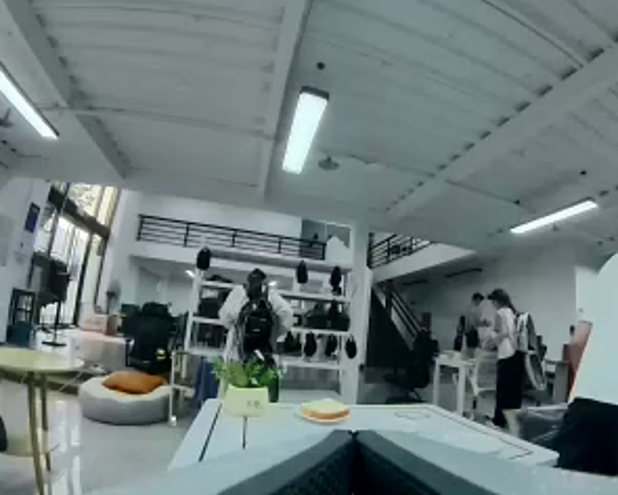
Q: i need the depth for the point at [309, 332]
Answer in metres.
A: Roughly 3.62 m from the viewpoint.
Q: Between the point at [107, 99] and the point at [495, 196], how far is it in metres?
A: Best guess: 4.48 m.
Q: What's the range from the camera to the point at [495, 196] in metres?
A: Depth: 3.65 m.
